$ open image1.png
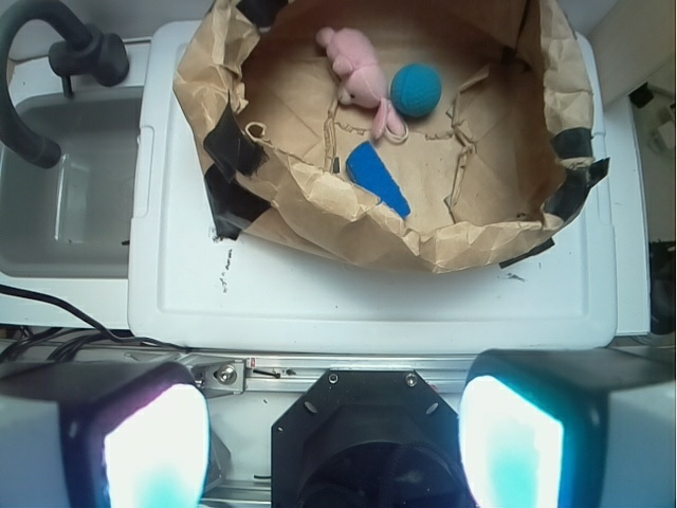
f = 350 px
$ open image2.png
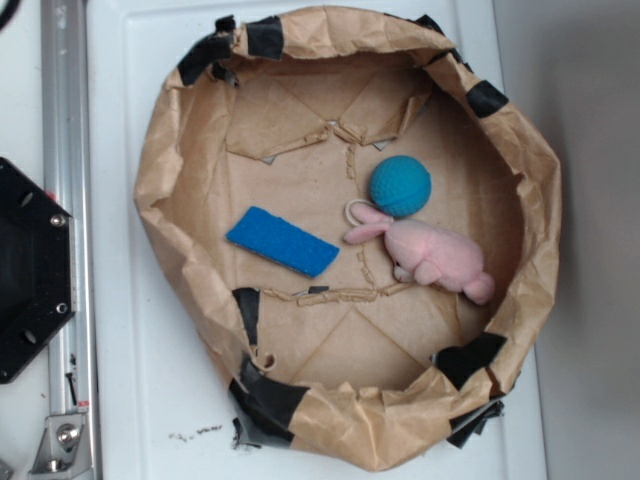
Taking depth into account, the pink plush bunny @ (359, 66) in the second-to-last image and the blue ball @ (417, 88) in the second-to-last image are 2.0 inches apart.
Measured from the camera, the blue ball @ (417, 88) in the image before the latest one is 10.5 inches away.
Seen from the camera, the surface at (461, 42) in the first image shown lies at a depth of 11.1 inches.
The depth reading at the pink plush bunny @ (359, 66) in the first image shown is 10.7 inches.
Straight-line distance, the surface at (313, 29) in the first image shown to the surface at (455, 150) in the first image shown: 6.2 inches.
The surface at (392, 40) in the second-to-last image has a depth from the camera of 11.3 inches.
